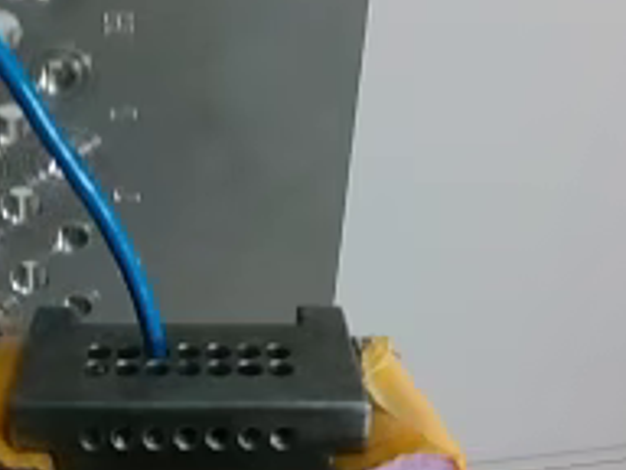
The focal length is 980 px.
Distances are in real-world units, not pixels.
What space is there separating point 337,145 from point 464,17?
2.310ft

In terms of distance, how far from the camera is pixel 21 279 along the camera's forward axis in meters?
0.21

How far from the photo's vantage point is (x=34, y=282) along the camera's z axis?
0.704ft

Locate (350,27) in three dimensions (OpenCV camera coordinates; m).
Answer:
(0.007, -0.041, 0.198)

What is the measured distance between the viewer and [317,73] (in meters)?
0.20

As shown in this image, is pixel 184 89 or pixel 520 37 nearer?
pixel 184 89

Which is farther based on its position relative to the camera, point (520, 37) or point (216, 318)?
point (520, 37)

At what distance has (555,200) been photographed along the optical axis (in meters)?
1.09

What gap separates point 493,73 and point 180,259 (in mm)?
767

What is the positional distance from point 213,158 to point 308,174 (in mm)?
22

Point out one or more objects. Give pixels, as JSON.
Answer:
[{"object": "blue cable", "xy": [30, 99]}]

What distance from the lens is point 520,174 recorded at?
105.9 centimetres

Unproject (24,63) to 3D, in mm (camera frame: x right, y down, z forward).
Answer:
(-55, -33, 184)

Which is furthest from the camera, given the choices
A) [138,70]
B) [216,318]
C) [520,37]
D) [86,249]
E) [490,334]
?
[490,334]

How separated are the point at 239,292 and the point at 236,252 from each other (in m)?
0.01

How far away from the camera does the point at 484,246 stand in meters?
1.11

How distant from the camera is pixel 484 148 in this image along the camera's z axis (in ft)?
3.32

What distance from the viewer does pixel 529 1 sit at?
88.9cm
